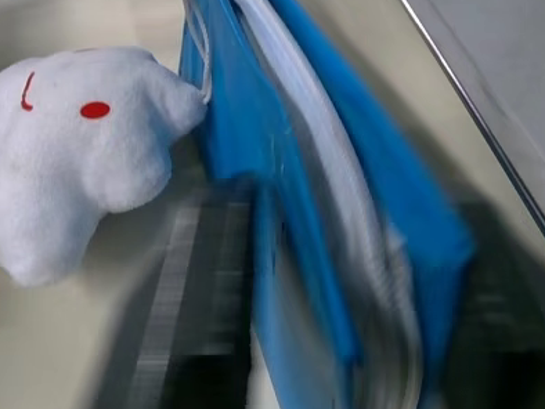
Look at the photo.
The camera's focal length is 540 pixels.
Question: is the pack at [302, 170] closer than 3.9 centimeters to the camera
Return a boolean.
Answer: false

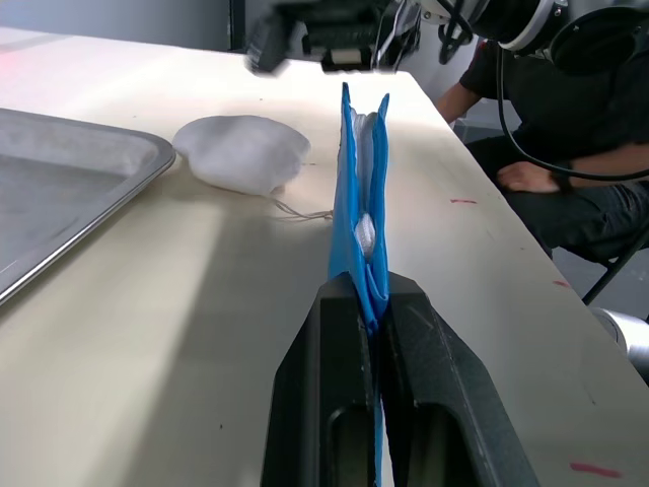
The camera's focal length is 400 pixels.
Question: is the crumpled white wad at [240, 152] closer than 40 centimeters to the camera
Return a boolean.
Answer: true

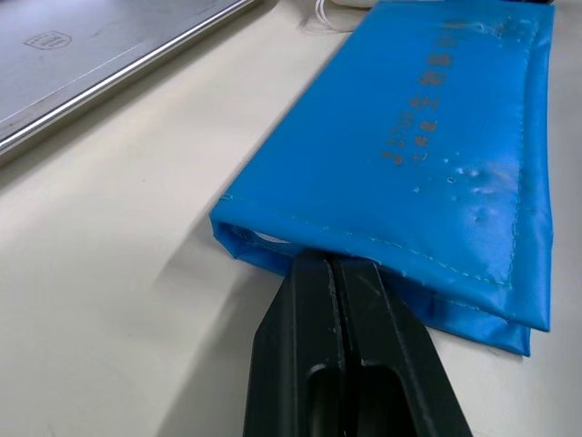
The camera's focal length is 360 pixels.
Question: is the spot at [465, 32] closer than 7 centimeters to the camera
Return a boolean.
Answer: false

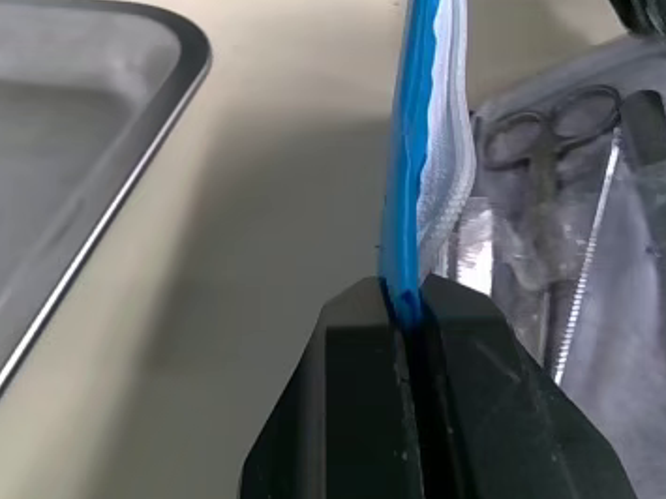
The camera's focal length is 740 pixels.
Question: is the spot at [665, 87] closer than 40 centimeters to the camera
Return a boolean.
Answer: true

